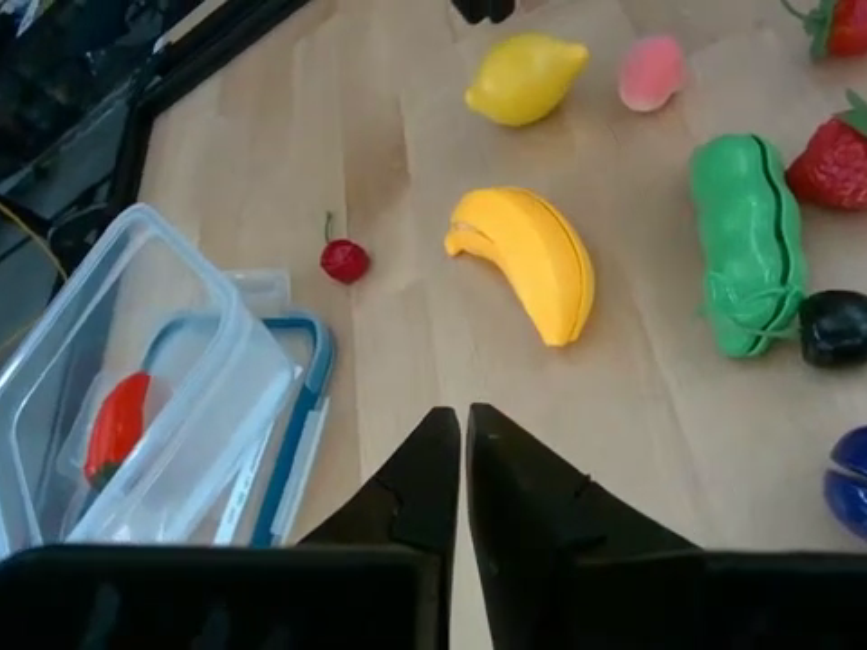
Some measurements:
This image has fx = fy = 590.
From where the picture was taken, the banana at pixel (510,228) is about 25.0 centimeters away.
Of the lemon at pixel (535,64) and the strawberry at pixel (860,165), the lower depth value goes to the strawberry.
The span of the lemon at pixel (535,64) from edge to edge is 4.3 centimeters.
